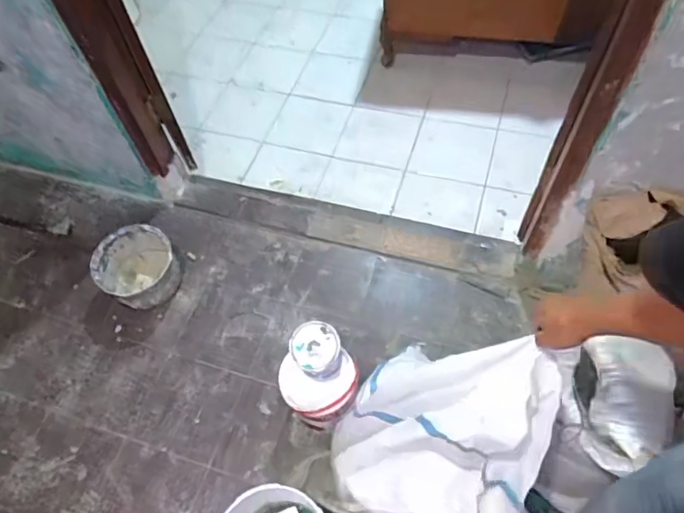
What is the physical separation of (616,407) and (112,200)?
1.671 m

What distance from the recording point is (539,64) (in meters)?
2.155

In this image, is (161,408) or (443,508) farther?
(161,408)

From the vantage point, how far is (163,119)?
163.7 centimetres

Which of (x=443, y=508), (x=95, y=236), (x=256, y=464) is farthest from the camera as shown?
(x=95, y=236)

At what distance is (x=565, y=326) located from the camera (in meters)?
0.632

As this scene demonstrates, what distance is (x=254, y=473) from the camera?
4.264ft

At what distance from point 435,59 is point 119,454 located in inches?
78.83

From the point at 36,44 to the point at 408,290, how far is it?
1.220 metres

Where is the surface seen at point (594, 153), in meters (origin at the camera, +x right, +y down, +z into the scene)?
(0.516, -0.212, 1.017)

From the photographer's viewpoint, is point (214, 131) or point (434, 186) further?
point (214, 131)

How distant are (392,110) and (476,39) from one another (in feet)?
1.487

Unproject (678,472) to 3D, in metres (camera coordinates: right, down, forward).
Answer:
(0.390, 0.250, 0.576)

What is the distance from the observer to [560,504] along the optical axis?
118.8cm

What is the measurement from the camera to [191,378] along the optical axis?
1.448 meters

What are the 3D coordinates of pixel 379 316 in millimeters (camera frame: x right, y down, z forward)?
(115, 183, 1523)

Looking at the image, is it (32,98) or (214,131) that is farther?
(214,131)

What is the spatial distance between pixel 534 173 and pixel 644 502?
1433 millimetres

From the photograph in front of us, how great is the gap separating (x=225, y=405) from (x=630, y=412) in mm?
999

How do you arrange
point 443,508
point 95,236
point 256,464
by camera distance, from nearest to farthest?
point 443,508, point 256,464, point 95,236

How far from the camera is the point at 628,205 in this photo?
3.303ft

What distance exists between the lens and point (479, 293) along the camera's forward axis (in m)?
1.502

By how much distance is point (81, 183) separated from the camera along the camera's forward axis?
1.825 metres
